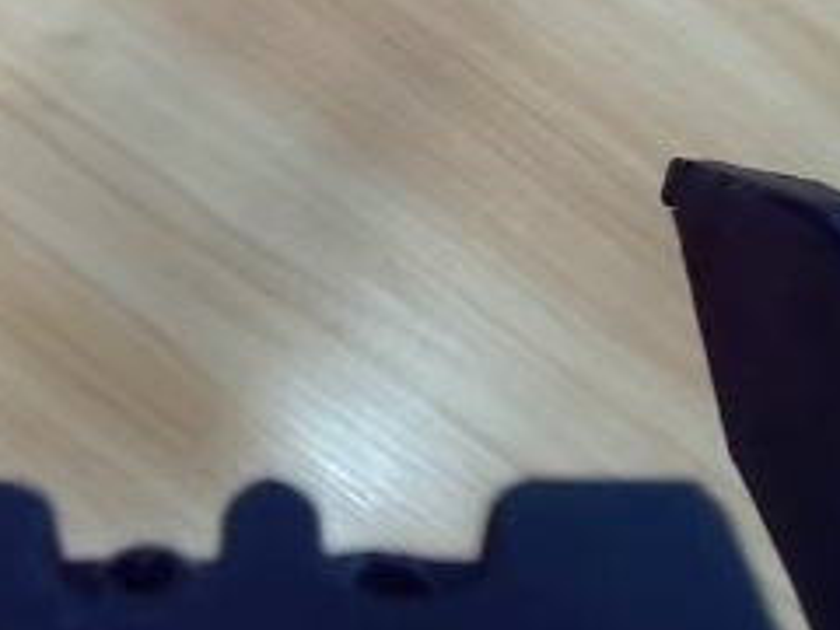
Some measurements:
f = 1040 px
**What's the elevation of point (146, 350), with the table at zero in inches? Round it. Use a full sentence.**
Point (146, 350) is 0 inches above the table.

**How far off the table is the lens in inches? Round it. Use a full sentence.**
The lens's height over the table is 12 inches.

